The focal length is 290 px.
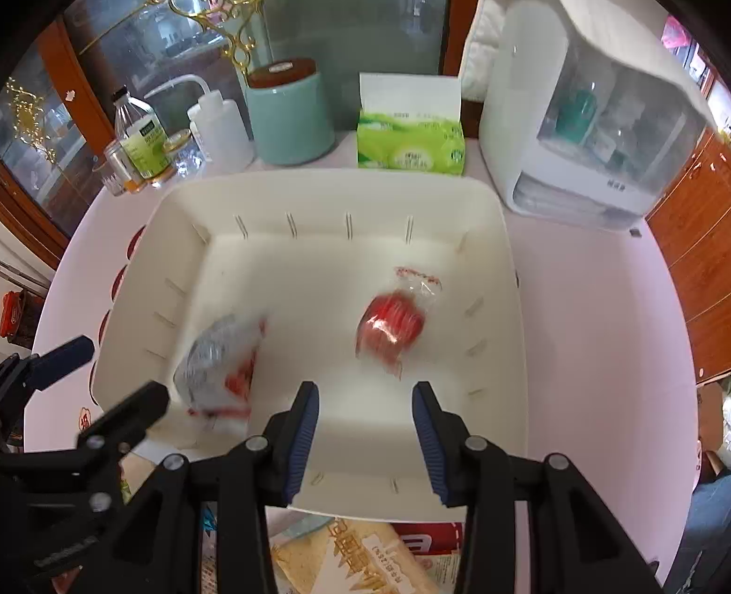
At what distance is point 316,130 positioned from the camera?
0.321 metres

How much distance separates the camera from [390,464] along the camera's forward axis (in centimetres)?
19.9

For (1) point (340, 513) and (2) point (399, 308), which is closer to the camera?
(1) point (340, 513)

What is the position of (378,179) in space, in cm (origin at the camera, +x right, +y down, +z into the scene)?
(1.0, -9.8, 22.4)

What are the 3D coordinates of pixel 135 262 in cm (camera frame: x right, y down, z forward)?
(-20.6, -3.5, 19.5)

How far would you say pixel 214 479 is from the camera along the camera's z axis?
0.060 meters

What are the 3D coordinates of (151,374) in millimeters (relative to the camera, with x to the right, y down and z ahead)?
(-207, 71, 211)

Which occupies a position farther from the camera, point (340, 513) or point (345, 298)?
point (345, 298)

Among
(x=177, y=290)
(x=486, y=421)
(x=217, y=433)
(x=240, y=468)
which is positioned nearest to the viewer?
(x=240, y=468)

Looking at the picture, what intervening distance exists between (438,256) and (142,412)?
0.268 meters

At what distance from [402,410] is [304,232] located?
0.198 m

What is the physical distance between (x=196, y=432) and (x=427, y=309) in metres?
0.243

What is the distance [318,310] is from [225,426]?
5.38 inches

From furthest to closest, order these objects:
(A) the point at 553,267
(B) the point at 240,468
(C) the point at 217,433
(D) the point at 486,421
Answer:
1. (A) the point at 553,267
2. (C) the point at 217,433
3. (D) the point at 486,421
4. (B) the point at 240,468

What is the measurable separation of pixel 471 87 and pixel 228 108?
0.311 m

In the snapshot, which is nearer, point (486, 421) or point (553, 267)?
point (486, 421)

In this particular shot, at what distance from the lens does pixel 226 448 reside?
7.94 inches

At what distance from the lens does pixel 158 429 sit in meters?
0.201

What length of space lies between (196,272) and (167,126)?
0.302m

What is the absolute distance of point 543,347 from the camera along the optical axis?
9.38 inches

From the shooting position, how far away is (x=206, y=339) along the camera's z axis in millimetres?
183

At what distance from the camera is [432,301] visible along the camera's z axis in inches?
10.15

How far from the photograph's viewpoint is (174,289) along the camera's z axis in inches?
9.77
